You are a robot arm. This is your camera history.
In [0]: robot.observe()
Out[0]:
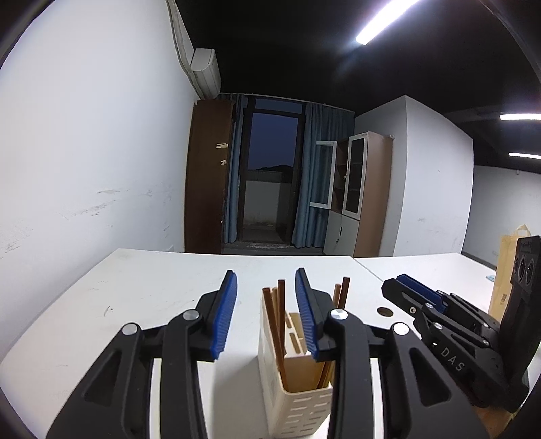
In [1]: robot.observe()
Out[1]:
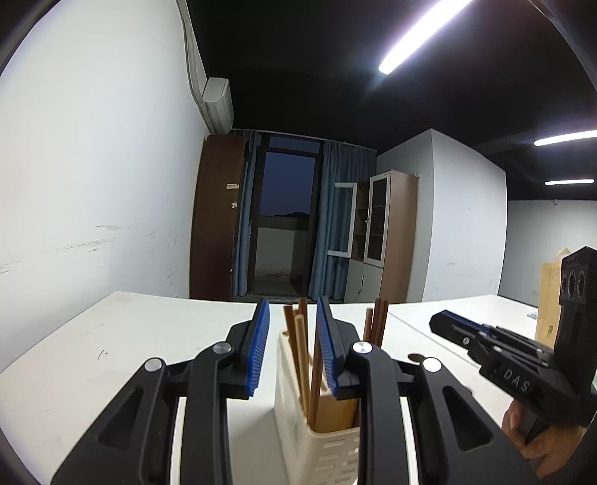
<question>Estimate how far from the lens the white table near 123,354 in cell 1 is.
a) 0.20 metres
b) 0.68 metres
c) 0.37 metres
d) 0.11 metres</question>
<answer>c</answer>
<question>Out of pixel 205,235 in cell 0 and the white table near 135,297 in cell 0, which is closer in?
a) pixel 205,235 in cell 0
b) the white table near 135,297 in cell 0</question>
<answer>b</answer>
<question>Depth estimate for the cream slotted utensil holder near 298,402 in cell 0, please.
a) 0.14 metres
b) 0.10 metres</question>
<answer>a</answer>
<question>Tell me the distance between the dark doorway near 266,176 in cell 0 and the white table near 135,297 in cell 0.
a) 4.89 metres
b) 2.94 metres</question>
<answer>b</answer>
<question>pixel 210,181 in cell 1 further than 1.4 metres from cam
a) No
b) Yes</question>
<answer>b</answer>
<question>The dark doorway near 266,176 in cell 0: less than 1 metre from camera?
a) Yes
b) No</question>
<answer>b</answer>
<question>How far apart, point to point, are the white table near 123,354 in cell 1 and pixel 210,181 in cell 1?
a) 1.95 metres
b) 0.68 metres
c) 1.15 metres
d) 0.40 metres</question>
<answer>a</answer>
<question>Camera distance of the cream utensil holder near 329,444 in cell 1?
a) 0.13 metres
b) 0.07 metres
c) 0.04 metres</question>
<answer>a</answer>
